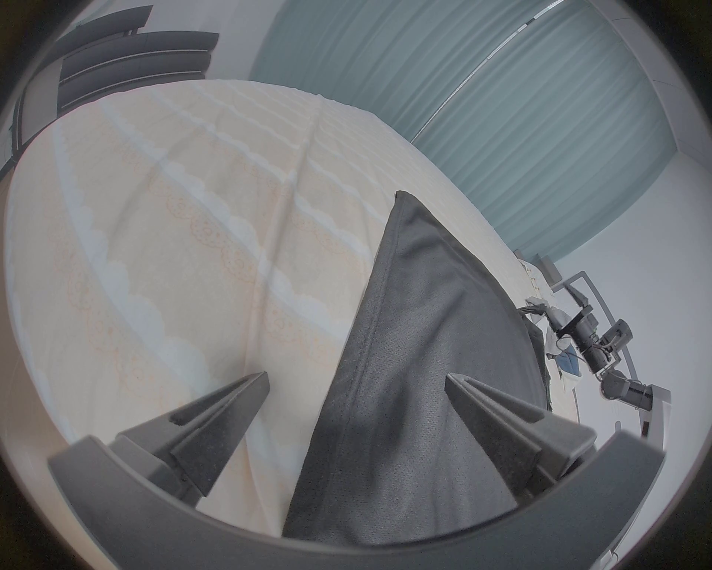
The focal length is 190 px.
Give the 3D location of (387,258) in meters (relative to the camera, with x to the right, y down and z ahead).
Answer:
(0.032, -0.025, 0.183)

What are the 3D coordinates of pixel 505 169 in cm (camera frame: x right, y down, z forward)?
(113.0, -86.6, 106.8)

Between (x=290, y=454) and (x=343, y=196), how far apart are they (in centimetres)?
22.2

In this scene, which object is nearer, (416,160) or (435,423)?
(435,423)

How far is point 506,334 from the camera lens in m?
0.28

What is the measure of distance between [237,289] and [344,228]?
0.11 m

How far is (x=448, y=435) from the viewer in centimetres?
11.5

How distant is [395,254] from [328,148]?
204 mm

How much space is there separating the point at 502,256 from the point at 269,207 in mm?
909

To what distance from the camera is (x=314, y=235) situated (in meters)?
0.15

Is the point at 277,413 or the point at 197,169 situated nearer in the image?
the point at 277,413

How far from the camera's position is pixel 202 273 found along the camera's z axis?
8.7cm

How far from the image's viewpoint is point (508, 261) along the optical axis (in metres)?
0.75

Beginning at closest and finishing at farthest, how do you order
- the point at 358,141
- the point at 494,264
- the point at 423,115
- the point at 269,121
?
1. the point at 269,121
2. the point at 358,141
3. the point at 494,264
4. the point at 423,115

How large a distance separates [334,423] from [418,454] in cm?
6.6

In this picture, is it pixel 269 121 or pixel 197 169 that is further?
pixel 269 121

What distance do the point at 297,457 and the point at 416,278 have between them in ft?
0.57

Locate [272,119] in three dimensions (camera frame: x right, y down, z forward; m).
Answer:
(-0.126, -0.253, 0.223)

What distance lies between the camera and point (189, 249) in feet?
0.29

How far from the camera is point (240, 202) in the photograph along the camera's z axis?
123 mm

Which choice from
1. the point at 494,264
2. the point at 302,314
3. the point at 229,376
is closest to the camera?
the point at 229,376

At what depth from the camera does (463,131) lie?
3.363ft

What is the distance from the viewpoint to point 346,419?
0.293 feet
